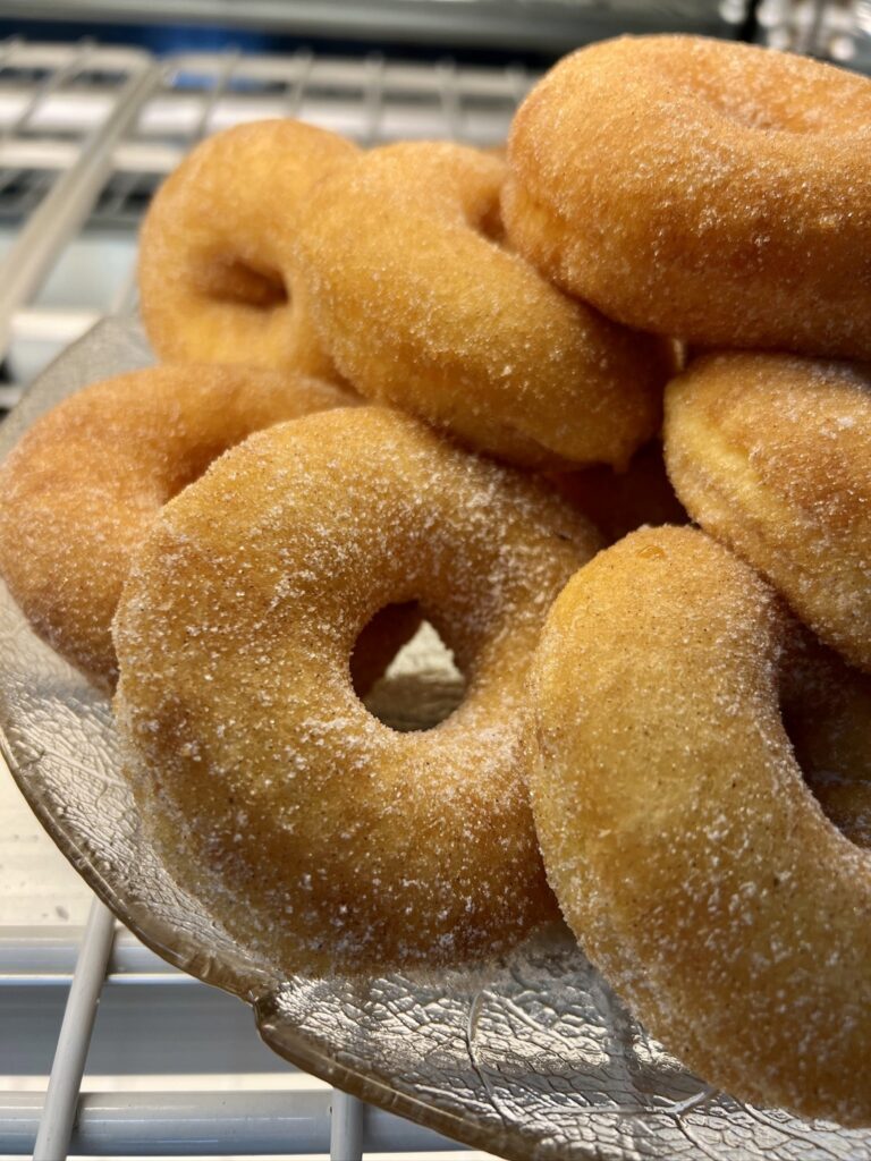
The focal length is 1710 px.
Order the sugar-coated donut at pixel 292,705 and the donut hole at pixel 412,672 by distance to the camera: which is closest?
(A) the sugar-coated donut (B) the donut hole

(A) the sugar-coated donut

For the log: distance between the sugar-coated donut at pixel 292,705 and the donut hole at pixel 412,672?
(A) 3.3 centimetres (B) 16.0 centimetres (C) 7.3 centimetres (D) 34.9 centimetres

(C) 7.3 centimetres

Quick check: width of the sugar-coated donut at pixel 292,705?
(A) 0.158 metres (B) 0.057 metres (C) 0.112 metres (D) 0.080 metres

(D) 0.080 metres

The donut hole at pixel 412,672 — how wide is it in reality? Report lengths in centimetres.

1.9 centimetres

